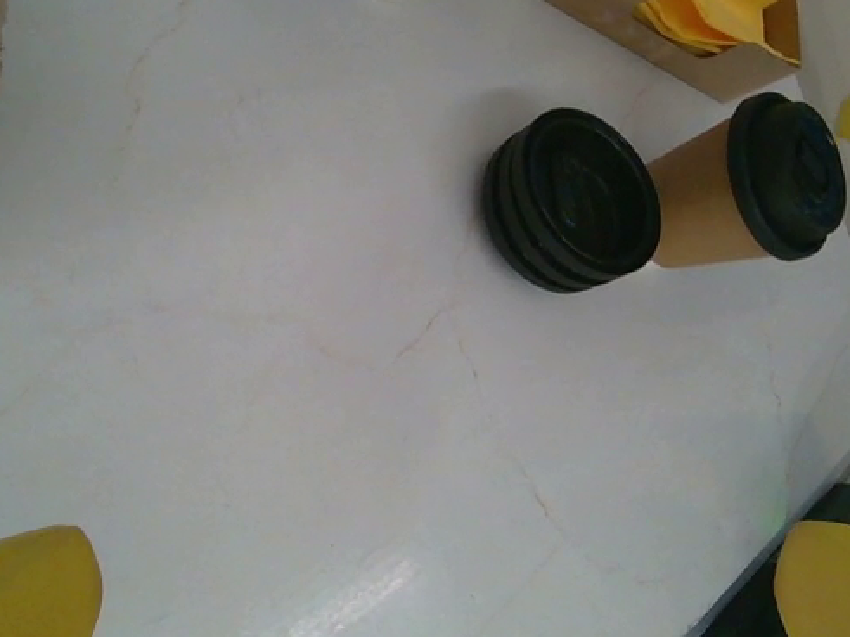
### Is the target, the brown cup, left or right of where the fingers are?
right

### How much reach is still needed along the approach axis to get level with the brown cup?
10.0 inches

